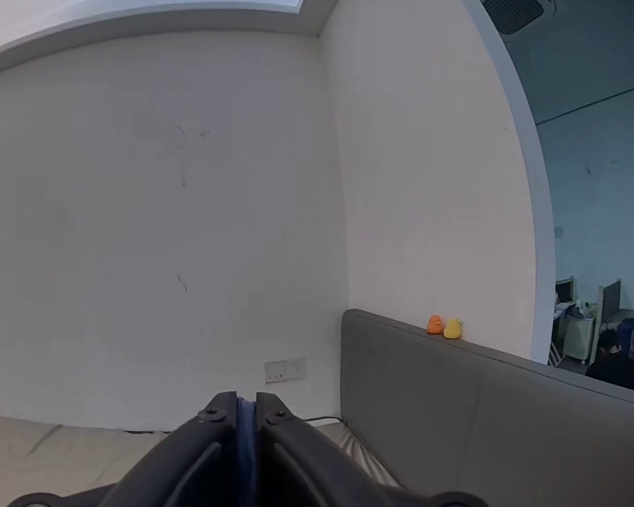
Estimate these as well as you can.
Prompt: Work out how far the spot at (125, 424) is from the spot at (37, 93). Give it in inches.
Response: about 62.1 in

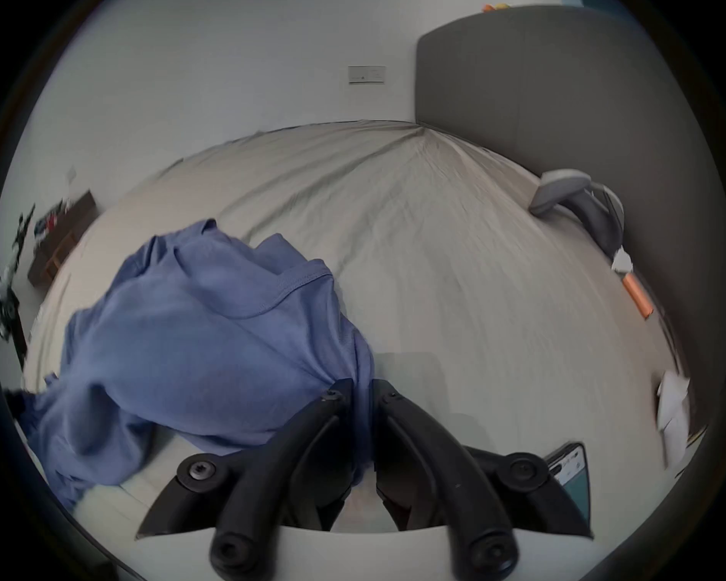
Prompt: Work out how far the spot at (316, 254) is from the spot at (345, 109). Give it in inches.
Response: about 42.0 in

